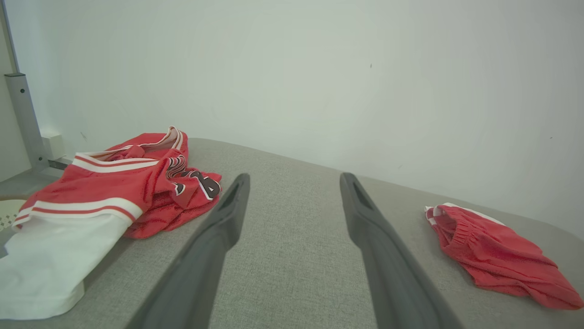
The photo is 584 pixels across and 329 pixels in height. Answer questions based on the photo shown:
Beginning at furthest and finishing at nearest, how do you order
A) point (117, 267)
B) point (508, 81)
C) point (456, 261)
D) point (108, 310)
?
point (508, 81)
point (456, 261)
point (117, 267)
point (108, 310)

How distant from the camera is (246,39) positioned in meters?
0.575

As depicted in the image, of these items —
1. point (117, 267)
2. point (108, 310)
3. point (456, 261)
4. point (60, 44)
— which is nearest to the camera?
point (108, 310)

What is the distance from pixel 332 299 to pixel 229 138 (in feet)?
1.888

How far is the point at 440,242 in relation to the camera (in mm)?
319

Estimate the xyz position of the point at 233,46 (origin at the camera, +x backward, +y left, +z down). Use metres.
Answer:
(-0.585, 0.159, -0.342)

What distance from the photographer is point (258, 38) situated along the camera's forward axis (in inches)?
22.48

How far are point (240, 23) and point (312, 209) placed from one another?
1.725 feet

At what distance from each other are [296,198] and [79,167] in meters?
0.281

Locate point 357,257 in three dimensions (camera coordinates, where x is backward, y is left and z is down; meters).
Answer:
(-0.273, -0.081, 0.105)

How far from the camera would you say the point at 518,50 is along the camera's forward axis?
1.693ft

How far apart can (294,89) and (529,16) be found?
23.46 inches

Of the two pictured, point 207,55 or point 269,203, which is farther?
point 207,55

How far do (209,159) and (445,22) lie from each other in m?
0.639

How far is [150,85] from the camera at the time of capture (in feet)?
2.130

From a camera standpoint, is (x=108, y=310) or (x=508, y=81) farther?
(x=508, y=81)

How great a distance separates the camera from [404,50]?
0.548m

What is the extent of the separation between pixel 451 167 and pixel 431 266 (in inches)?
19.43

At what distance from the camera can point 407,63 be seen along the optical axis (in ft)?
1.832

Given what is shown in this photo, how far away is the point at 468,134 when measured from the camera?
610 millimetres

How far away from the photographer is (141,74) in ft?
2.097

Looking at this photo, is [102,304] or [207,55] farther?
[207,55]

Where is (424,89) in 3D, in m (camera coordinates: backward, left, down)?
(-0.578, -0.352, -0.225)
